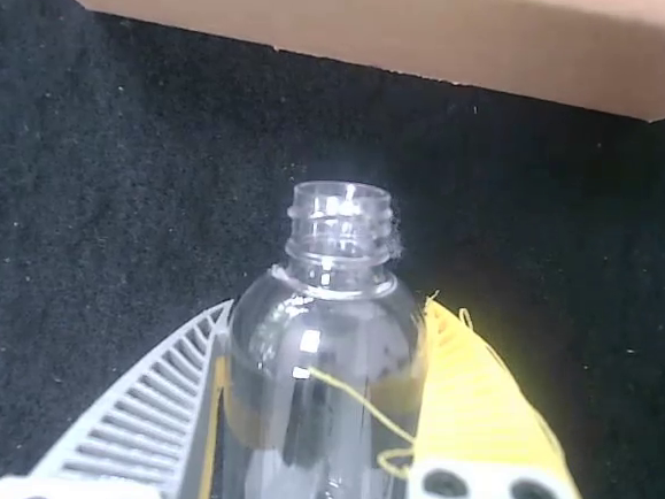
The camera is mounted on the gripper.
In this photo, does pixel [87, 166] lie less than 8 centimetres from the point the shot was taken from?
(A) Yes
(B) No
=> B
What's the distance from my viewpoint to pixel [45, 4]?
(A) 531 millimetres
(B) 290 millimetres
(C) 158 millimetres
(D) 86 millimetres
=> C
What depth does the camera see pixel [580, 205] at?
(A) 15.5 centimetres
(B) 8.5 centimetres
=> A
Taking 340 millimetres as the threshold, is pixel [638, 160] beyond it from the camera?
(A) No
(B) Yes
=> A
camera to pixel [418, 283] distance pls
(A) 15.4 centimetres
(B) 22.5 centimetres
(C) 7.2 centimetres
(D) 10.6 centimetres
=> A
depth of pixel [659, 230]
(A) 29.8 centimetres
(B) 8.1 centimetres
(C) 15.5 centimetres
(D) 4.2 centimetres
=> C
